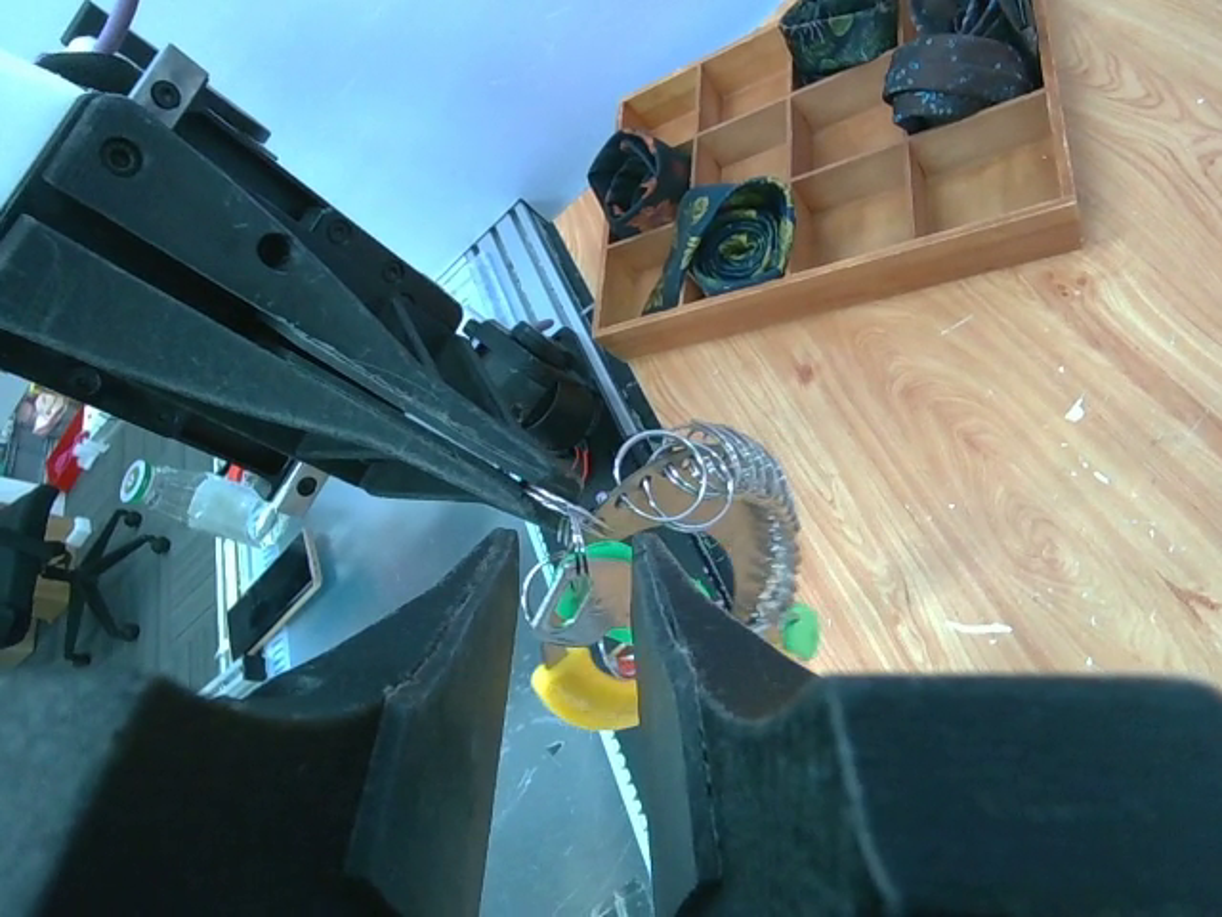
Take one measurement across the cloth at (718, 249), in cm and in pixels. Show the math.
Actual size ~ 8.0 cm
Edges: (700, 188), (730, 291)
Size in pixels = sqrt((730 - 700)**2 + (291 - 188)**2) = 107 px
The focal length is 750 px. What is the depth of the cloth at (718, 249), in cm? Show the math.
Distance = focal length * actual size / size in pixels = 750 * 8.0 / 107 = 56.1 cm
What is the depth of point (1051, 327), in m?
0.449
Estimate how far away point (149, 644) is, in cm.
274.0
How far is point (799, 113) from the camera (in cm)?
57.8
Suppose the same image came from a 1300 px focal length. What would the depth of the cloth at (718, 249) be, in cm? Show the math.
Distance = focal length * actual size / size in pixels = 1300 * 8.0 / 107 = 97.2 cm
